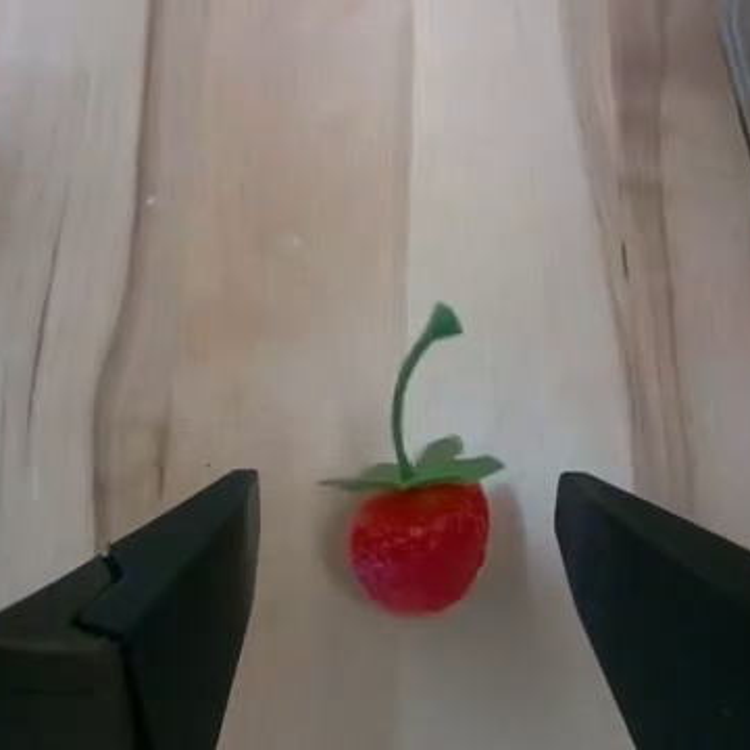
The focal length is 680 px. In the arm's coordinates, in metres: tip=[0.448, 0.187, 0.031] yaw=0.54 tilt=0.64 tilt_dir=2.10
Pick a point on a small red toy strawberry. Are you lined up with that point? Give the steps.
Small red toy strawberry: pixel (419, 523)
Spot straight below the gripper: (411, 499)
Error right in the image ≈ 0.001 m
Error up in the image ≈ -0.005 m
Image right, in the arm's axes = (cos(yaw), sin(yaw)) = (cos(0.54), sin(0.54)) = (0.858, 0.514)
Image up, in the arm's axes = (-sin(yaw), cos(yaw)) = (-0.514, 0.858)
Move = error right × image right + error up × image up = 0.001 × (0.858, 0.514) + (-0.005) × (-0.514, 0.858) = (0.003, -0.004) m
New position = tip + move = (0.448, 0.187) + (0.003, -0.004) = (0.451, 0.183) m
Distance to move = √(0.003² + (-0.004)²) = 0.005 m
Lined up (within 0.02 m)? 0.005 < 0.02, so yes
